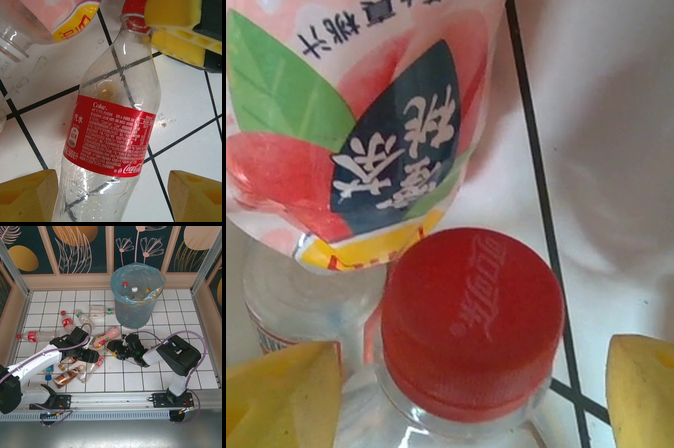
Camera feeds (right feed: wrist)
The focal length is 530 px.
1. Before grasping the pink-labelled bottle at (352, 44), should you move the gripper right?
no
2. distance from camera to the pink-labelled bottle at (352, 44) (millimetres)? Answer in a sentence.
From where the picture was taken, the pink-labelled bottle at (352, 44) is about 74 mm away.
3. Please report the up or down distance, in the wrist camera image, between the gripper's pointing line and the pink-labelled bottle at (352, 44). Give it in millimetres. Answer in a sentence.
In the gripper's own frame, the pink-labelled bottle at (352, 44)'s up/down displacement from the approach line is 55 mm up.
